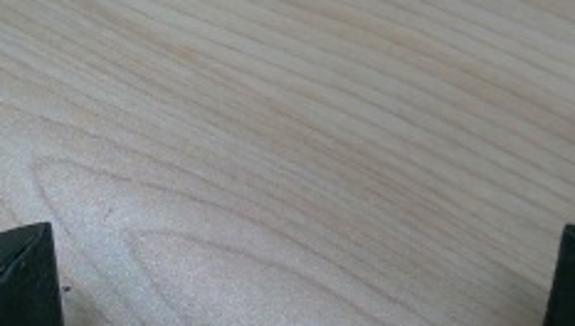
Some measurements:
Operator: Depth to the spot at pixel (80,225), please.
Robot: About 0.104 m.
Operator: Which of the spot at pixel (238,223) and the spot at pixel (161,75) is at the greater distance from the camera?
Robot: The spot at pixel (161,75) is further away.
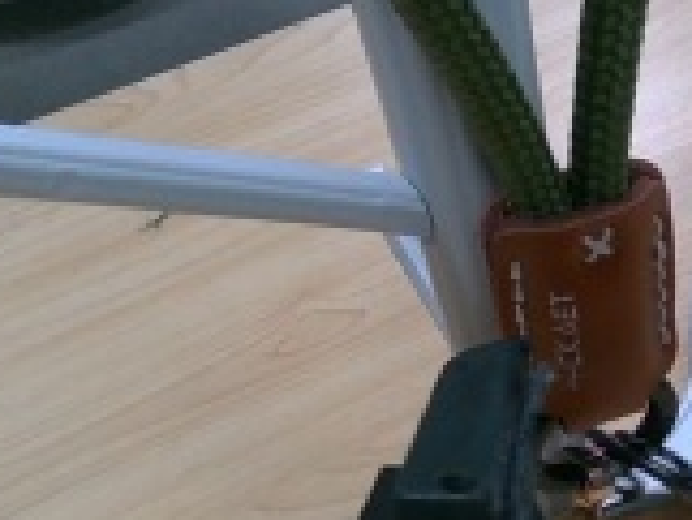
Operator: Depth to the spot at pixel (143,302), please.
Robot: About 0.335 m.
